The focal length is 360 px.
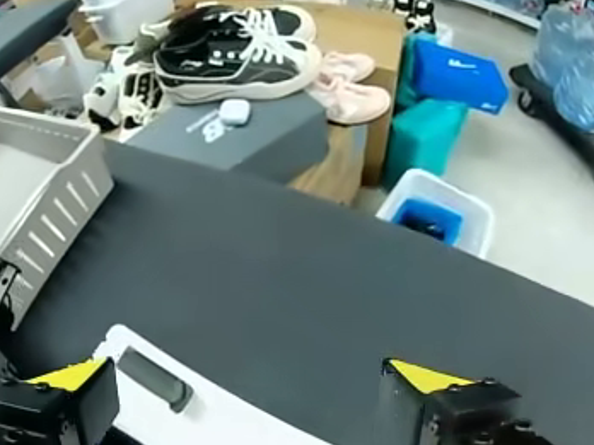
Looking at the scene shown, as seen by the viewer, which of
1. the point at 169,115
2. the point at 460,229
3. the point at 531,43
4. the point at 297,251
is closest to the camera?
the point at 297,251

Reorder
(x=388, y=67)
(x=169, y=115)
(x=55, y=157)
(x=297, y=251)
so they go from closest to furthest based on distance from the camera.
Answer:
(x=297, y=251) < (x=55, y=157) < (x=169, y=115) < (x=388, y=67)

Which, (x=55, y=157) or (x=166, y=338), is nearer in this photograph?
(x=166, y=338)

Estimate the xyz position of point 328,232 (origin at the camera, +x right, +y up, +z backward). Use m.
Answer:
(0.028, -0.009, -0.318)

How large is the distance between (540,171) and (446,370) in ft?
4.976

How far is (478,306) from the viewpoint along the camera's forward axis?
0.894 feet

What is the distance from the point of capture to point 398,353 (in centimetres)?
25.5

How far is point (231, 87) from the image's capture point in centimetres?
58.4

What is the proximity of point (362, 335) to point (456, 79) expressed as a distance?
1048 millimetres

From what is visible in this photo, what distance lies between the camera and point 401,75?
1.125 m

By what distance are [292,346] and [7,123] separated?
47.8cm

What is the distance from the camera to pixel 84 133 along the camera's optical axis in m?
0.312

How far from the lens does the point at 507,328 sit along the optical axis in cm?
25.9

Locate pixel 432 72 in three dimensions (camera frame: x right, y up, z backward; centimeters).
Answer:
(44.4, 47.6, -102.5)

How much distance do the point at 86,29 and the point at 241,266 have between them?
1.812 meters

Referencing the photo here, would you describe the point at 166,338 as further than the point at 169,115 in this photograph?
No

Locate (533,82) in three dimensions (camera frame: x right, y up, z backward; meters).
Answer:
(1.189, 0.684, -1.404)

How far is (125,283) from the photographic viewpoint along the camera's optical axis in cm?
29.5

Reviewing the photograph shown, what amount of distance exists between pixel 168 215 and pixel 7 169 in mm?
312

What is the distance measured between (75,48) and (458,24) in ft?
7.760

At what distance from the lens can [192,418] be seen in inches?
8.78

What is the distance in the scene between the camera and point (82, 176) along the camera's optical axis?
30.9 centimetres

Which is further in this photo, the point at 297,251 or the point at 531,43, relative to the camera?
the point at 531,43
